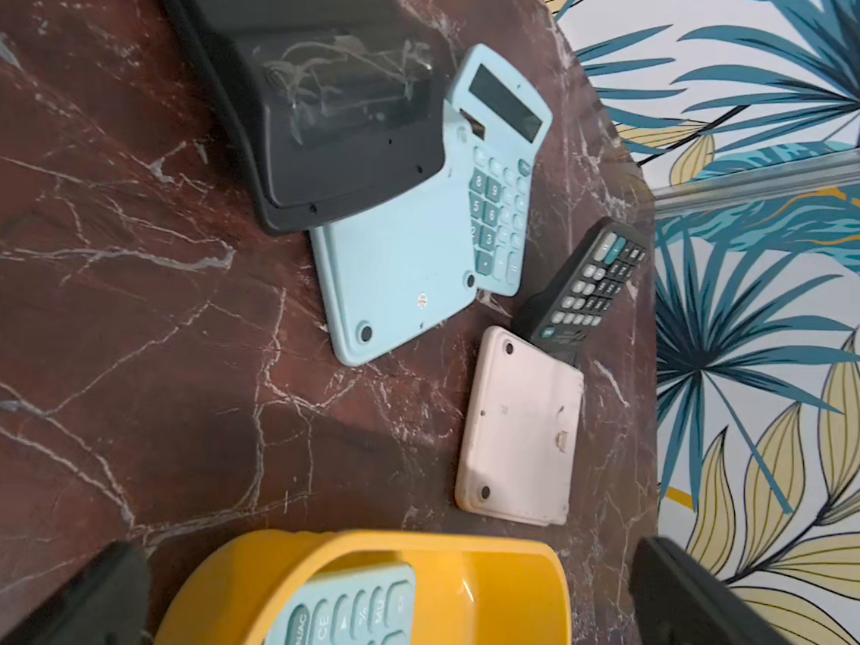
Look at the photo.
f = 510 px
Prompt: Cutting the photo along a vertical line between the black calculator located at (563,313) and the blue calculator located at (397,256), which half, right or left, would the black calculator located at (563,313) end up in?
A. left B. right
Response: B

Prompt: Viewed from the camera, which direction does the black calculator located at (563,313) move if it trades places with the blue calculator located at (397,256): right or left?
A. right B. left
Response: B

